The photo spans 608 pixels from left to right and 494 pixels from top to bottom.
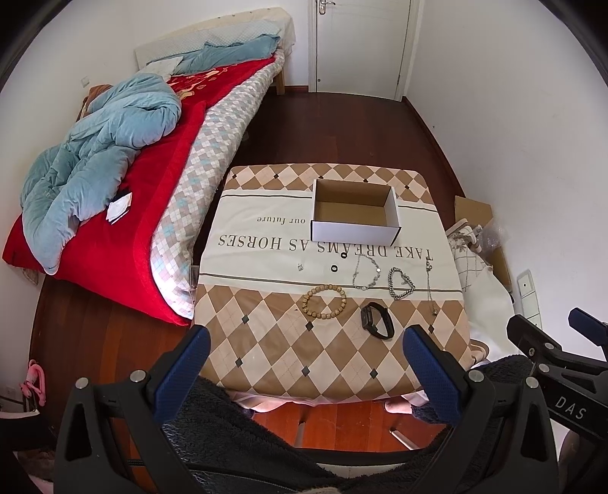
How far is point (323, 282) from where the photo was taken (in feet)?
1.489

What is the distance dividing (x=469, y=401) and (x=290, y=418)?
812 mm

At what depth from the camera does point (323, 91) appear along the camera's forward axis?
6.112ft

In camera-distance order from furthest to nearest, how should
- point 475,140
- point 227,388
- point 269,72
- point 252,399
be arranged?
point 269,72 → point 475,140 → point 252,399 → point 227,388

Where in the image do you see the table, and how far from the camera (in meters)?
(265, 342), 0.398 meters

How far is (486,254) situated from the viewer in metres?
0.817

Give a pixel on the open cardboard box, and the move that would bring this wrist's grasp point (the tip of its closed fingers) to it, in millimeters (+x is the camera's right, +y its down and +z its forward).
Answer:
[355,227], offset (96, -93, 311)

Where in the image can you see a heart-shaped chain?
(399, 283)

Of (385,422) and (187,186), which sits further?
(385,422)

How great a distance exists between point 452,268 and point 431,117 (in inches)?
61.26

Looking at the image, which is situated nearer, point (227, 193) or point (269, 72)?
point (227, 193)

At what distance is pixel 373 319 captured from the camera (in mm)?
416

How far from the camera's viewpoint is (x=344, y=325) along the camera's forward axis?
16.21 inches

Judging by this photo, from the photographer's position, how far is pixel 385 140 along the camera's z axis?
4.739 feet

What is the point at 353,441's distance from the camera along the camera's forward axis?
62.4cm

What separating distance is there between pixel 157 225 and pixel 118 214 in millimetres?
148

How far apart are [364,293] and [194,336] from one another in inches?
15.20

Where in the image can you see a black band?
[377,320]

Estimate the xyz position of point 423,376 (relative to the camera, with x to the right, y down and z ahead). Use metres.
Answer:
(0.052, 0.053, 0.085)

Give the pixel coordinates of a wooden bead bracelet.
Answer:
(324, 301)

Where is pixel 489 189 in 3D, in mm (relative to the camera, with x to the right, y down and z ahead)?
(908, -342, 854)

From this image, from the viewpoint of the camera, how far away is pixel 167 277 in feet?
1.601
